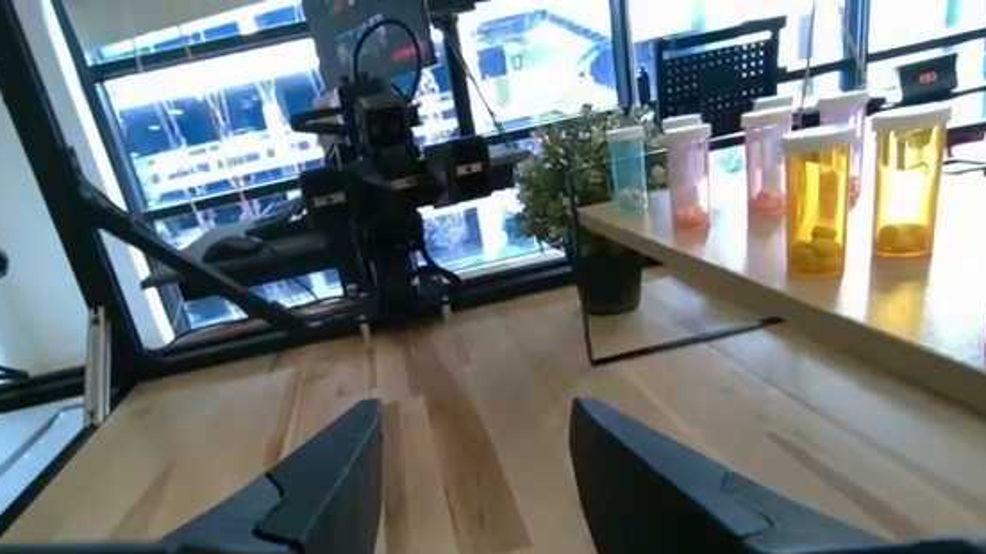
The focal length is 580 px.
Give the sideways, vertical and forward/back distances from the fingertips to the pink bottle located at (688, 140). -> right 15.4 centimetres, up 3.6 centimetres, forward 29.1 centimetres
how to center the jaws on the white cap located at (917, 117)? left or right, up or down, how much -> right 18.8 centimetres, up 5.2 centimetres
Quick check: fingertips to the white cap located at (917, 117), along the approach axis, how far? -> 15.4 centimetres
